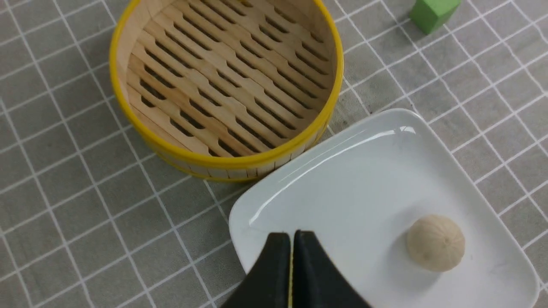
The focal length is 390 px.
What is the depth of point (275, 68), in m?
0.41
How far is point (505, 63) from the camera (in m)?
0.49
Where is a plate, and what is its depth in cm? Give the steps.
Pixel: (381, 176)
Endpoints: (232, 208), (492, 208)
Apparent size = 492 - 232 = 260 px
True size ≈ 27.5 cm
Depth = focal length · true size / apparent size = 390 · 27.5 / 260 = 41.2 cm
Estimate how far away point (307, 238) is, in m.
0.11
